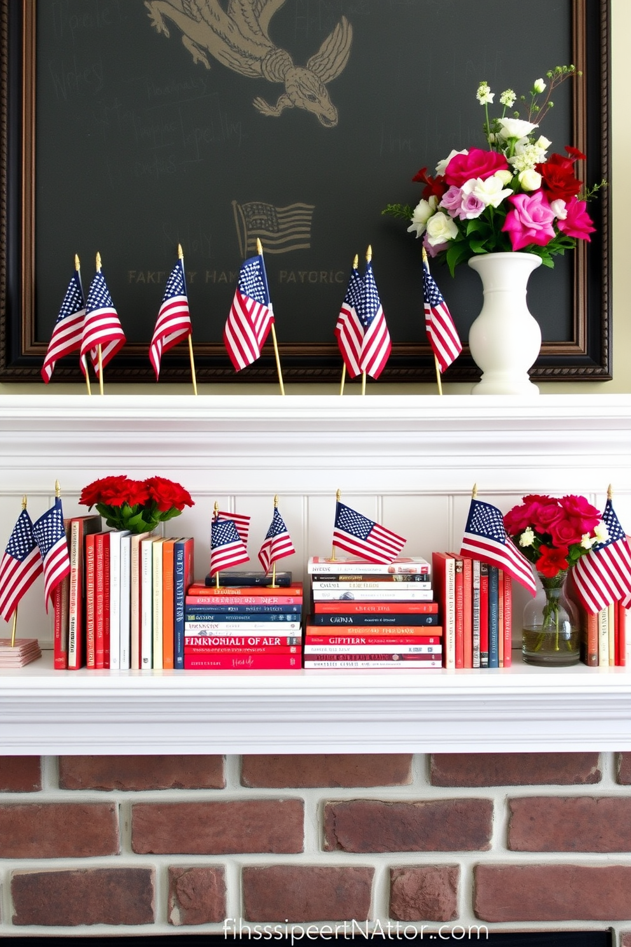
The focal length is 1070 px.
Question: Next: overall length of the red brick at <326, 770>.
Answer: 0.7 feet

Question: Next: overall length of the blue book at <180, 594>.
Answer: 0.5 feet

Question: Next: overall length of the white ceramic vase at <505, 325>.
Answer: 0.6 feet

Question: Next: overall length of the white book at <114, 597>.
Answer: 0.6 feet

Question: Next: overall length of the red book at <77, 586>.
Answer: 0.6 feet

